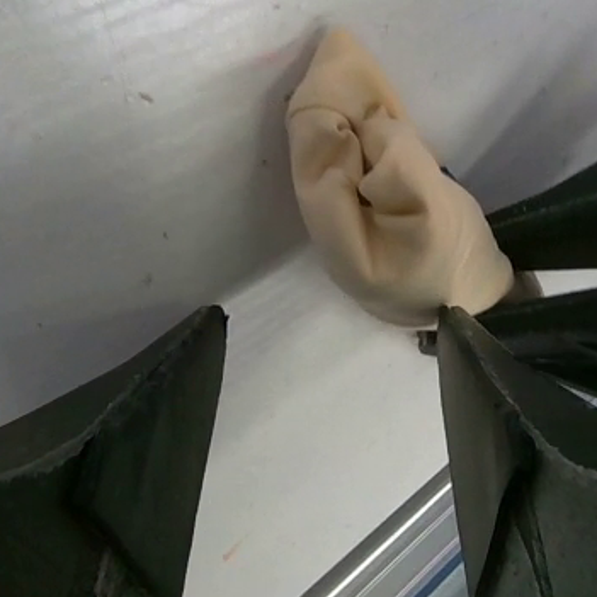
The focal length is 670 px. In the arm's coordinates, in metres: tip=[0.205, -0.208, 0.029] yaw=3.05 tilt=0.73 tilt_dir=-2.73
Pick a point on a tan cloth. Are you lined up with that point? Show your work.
Tan cloth: pixel (402, 238)
Where the gripper would land if lowered vertically: (278, 269)
Error right in the picture: about 0.009 m
Error up in the picture: about 0.023 m
Picture right, in the arm's axes = (cos(yaw), sin(yaw)) = (cos(3.05), sin(3.05)) = (-0.996, 0.091)
Picture up, in the arm's axes = (-sin(yaw), cos(yaw)) = (-0.091, -0.996)
Move = error right * picture right + error up * picture up = 0.009 * (-0.996, 0.091) + 0.023 * (-0.091, -0.996) = (-0.011, -0.022) m
Goal = tip + move = (0.205, -0.208) + (-0.011, -0.022) = (0.194, -0.230) m
Distance to move = sqrt((-0.011)^2 + (-0.022)^2) = 0.025 m
Lined up (within 0.02 m)? 0.025 >= 0.02, so no
